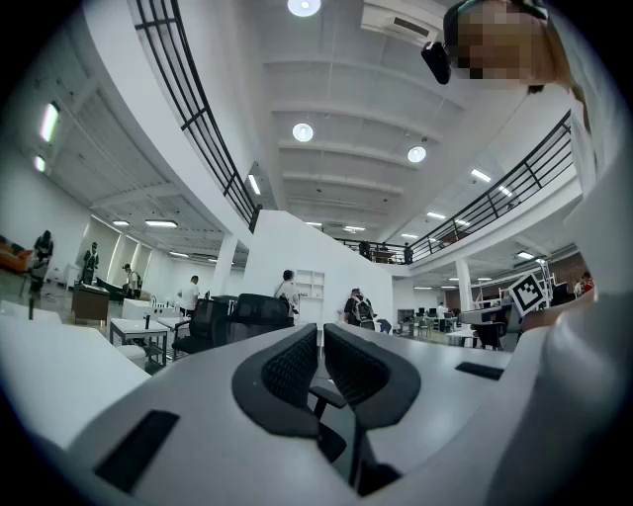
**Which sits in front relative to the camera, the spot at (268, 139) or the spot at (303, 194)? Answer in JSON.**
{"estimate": "spot at (268, 139)"}

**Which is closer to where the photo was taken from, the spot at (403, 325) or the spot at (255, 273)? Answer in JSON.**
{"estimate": "spot at (255, 273)"}

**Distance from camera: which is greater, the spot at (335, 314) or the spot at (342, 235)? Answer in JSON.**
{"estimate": "spot at (342, 235)"}

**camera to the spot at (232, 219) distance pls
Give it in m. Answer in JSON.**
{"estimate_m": 2.80}

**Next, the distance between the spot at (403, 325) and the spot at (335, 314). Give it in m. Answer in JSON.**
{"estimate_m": 4.46}

